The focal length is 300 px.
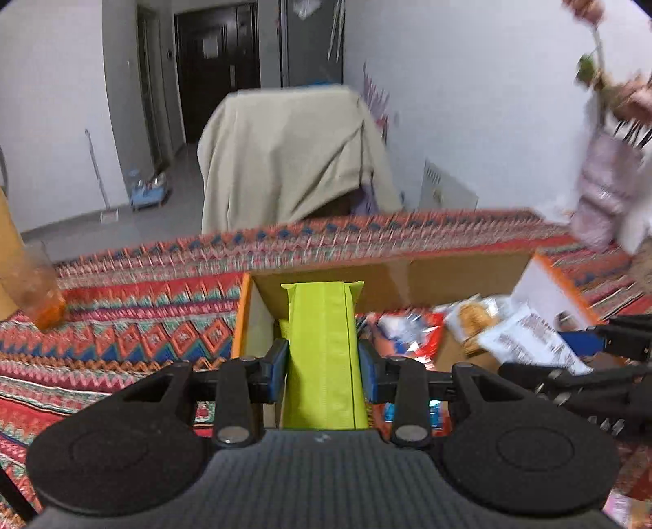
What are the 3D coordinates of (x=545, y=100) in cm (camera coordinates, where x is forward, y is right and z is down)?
(57.7, 61.6, -47.5)

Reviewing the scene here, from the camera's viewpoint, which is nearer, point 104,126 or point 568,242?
point 568,242

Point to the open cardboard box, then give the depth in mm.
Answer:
(408, 281), 294 mm

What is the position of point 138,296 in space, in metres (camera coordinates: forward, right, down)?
(0.335, -0.235, 0.032)

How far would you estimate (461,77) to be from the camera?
0.910 meters

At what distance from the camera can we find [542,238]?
0.446 meters

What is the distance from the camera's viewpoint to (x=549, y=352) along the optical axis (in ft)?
0.484

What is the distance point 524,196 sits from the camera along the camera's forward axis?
764mm

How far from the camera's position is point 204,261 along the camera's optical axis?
394 millimetres

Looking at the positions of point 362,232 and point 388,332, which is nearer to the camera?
point 388,332

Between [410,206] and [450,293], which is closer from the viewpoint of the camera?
[450,293]

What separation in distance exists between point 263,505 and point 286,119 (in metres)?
0.959

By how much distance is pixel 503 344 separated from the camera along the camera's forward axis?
6.64 inches

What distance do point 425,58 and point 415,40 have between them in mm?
153

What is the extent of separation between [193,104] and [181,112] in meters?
0.206

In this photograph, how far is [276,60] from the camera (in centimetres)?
347.6

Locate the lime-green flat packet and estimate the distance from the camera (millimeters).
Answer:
[322,346], 136 millimeters

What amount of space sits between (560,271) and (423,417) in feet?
1.518

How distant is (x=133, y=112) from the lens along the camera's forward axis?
2.124m
